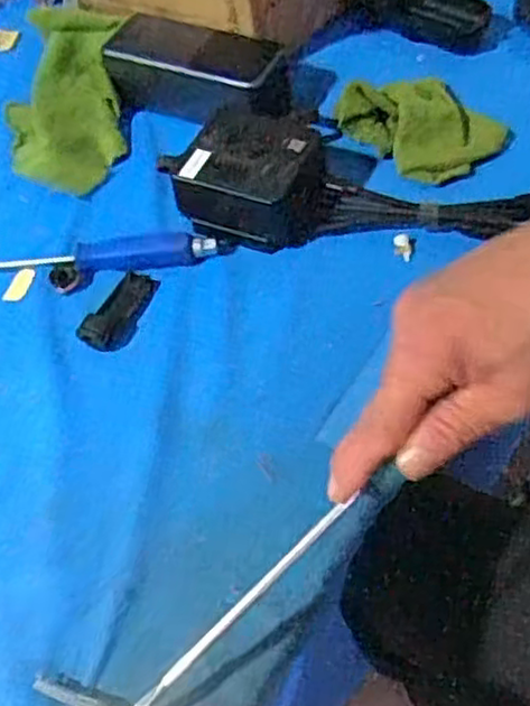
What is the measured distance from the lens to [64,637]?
38.1 cm

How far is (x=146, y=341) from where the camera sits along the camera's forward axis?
48.1cm

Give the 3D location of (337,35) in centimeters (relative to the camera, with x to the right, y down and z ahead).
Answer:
(5.8, -24.9, 60.6)

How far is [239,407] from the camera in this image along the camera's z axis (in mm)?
447

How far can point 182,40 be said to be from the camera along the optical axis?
58.1 centimetres

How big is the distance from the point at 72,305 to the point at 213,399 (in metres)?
0.12

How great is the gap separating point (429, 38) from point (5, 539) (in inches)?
19.24

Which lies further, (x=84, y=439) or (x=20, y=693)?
(x=84, y=439)

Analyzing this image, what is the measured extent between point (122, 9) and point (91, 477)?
1.335 feet

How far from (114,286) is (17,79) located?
10.71 inches

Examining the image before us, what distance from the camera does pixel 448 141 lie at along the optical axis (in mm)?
524

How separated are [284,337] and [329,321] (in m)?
0.03

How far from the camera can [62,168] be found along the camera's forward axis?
21.90 inches

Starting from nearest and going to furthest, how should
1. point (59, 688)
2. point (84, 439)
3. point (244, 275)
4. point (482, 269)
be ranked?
point (482, 269) < point (59, 688) < point (84, 439) < point (244, 275)

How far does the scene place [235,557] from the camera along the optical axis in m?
0.40

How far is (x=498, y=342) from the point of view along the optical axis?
0.960 feet

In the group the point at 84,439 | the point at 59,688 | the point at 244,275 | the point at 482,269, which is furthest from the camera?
the point at 244,275

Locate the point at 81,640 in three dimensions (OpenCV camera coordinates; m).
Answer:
(-0.086, 0.137, 0.379)

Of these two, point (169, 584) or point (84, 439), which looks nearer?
point (169, 584)

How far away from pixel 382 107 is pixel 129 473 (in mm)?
313

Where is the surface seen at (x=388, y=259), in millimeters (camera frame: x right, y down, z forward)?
(80, -60, 490)

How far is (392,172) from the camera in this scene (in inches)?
21.57

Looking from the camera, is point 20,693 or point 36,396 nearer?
point 20,693
